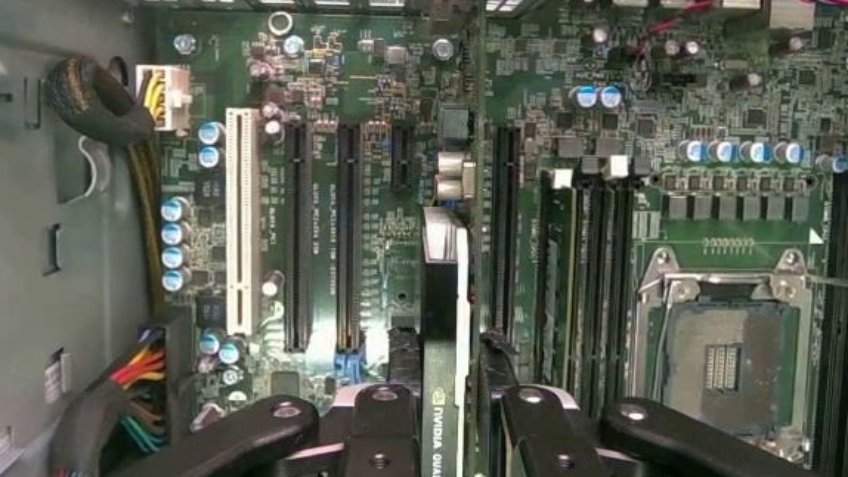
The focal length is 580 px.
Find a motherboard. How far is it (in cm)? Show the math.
Position in the image: (638, 185)
Opposite edges: (163, 193), (830, 233)
Apparent span = √((830 − 163)² + (233 − 193)²) = 668 px
True span ≈ 27.4 cm
Distance from the camera = focal length × true span ÷ apparent span = 580 × 27.4 ÷ 668 = 23.8 cm
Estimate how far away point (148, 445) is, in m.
0.206
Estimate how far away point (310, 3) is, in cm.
21.5
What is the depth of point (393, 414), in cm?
10.1
